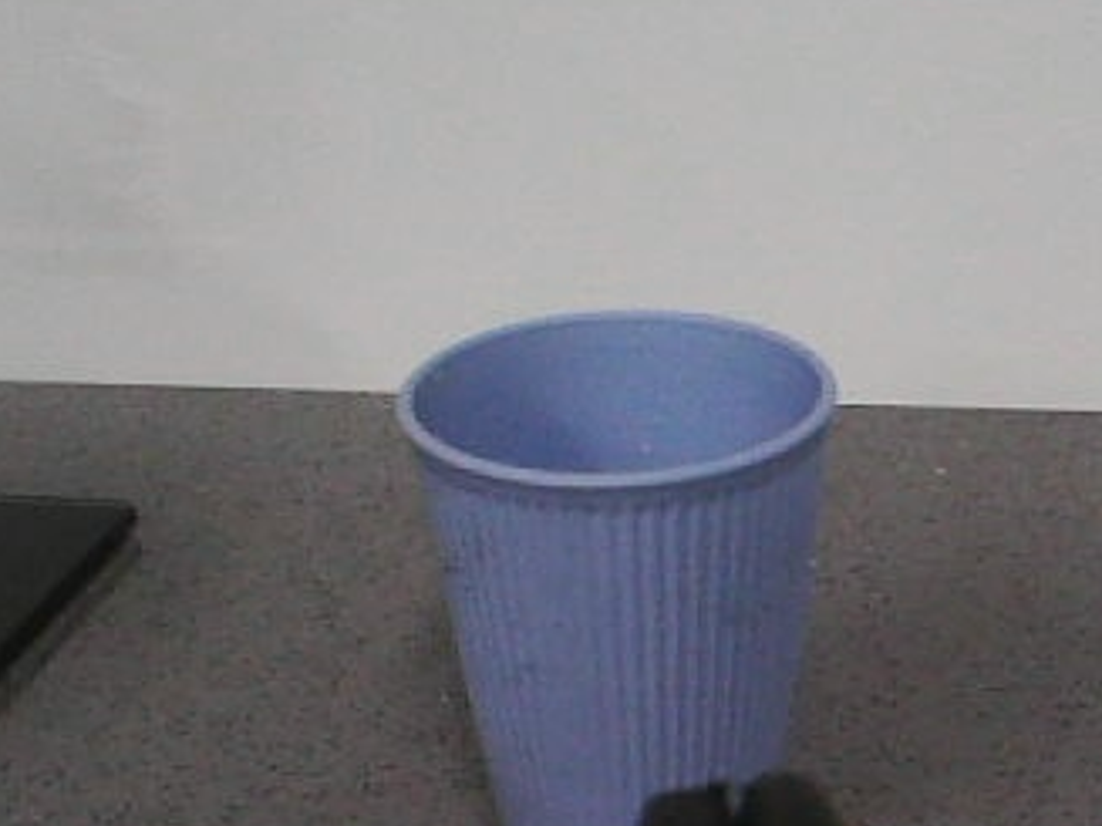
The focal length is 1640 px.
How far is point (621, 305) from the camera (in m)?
0.566
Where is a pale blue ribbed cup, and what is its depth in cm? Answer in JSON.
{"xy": [655, 527], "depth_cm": 27.6}
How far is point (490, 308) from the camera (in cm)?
57.1
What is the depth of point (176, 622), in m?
0.443
